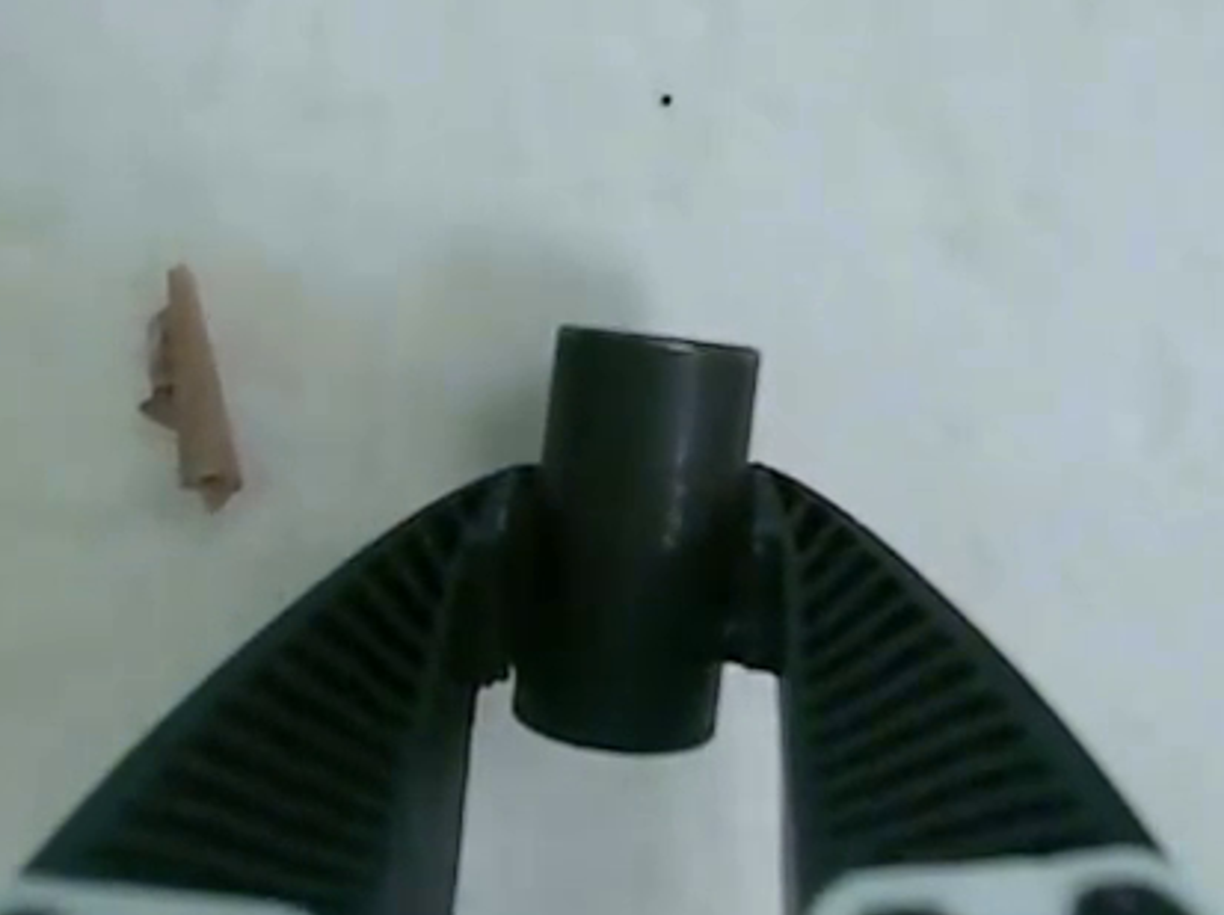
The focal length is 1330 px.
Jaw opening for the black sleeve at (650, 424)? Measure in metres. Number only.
0.018

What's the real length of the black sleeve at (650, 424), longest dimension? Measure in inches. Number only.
1.4

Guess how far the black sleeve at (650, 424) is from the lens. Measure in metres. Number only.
0.113

